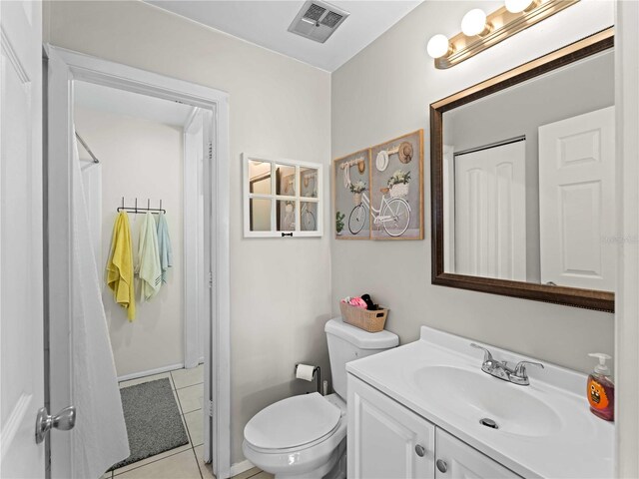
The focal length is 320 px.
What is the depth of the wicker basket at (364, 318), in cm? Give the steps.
Opposite edges: (339, 308), (387, 316)
True span ≈ 25.6 cm
Span in pixels = √((387 − 339)² + (316 − 308)²) = 49 px
Depth = focal length × true span / span in pixels = 320 × 25.6 / 49 = 167.2 cm
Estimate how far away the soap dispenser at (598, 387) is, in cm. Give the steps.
Opposite edges: (600, 353), (600, 418)
True span ≈ 18.4 cm
Span in pixels = 418 − 353 = 65 px
Depth = focal length × true span / span in pixels = 320 × 18.4 / 65 = 90.6 cm
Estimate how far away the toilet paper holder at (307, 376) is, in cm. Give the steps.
Opposite edges: (316, 365), (316, 392)
True span ≈ 16.2 cm
Span in pixels = 392 − 365 = 27 px
Depth = focal length × true span / span in pixels = 320 × 16.2 / 27 = 192.0 cm
